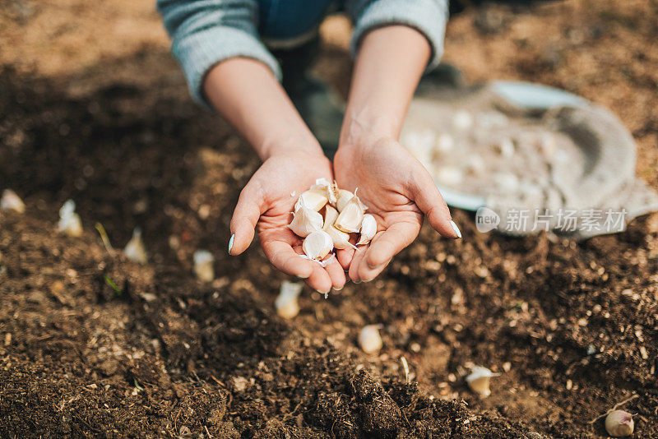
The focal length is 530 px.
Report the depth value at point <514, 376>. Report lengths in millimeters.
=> 654
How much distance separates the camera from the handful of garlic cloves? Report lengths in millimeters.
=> 589
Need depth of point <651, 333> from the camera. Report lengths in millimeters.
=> 630
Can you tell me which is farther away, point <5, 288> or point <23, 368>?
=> point <5, 288>
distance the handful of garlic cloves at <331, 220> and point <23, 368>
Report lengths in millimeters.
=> 372
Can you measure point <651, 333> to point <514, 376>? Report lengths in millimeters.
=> 167
